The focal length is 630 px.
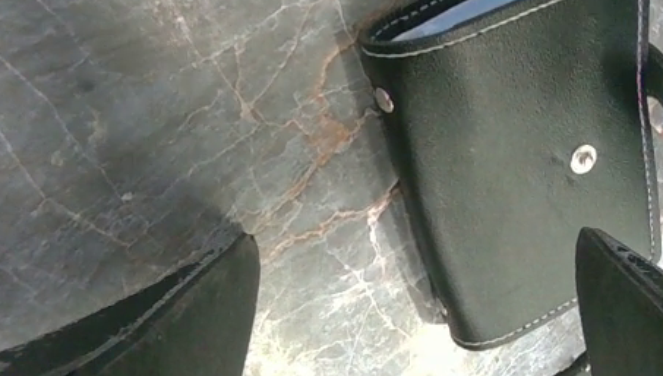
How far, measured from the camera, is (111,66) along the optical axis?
0.129 metres

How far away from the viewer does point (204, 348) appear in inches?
4.57

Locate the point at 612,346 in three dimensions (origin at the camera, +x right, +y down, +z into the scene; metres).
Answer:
(0.053, 0.030, 0.113)

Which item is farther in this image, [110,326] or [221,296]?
[221,296]

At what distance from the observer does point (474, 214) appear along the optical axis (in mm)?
169

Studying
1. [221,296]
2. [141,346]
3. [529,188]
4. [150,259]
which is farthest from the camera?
[529,188]

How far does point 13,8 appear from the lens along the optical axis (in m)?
0.118

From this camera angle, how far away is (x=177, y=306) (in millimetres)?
105

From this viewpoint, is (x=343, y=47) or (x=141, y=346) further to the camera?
(x=343, y=47)

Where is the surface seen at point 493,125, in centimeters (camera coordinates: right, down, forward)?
(4.2, -1.6, 15.7)

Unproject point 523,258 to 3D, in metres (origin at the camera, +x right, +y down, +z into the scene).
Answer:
(0.057, 0.021, 0.182)

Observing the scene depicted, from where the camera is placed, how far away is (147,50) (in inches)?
5.18

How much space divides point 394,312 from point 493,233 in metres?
0.040

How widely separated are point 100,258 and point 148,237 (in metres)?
0.010

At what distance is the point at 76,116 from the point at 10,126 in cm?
1.1

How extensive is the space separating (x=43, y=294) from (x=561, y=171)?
0.129 m

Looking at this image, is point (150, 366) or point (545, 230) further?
point (545, 230)

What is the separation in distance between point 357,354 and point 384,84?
83 mm

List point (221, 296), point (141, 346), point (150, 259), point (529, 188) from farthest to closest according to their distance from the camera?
1. point (529, 188)
2. point (150, 259)
3. point (221, 296)
4. point (141, 346)

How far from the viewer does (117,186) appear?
137 mm

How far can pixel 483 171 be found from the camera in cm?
16.3

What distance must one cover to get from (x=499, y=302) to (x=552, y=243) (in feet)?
0.078

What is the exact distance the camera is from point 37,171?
12.9cm
